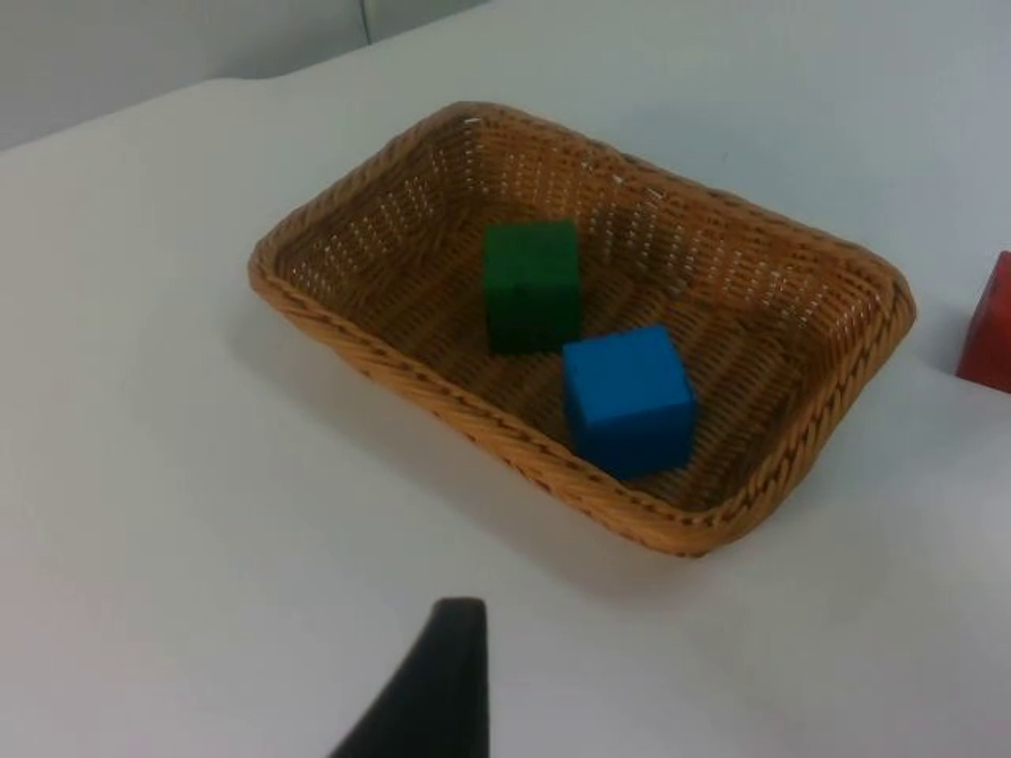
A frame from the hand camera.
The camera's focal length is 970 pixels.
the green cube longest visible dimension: 6.8 centimeters.
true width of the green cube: 4.8 centimeters.
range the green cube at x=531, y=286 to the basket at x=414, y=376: 8.0 centimeters.
